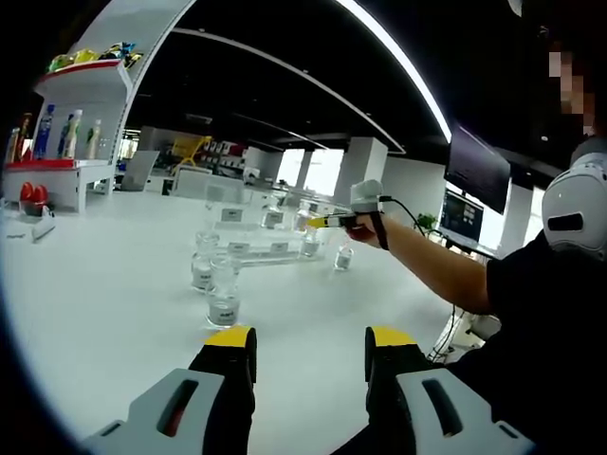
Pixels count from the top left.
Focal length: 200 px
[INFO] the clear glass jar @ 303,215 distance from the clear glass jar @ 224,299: 15.5 in.
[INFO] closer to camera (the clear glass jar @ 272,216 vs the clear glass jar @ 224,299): The clear glass jar @ 224,299.
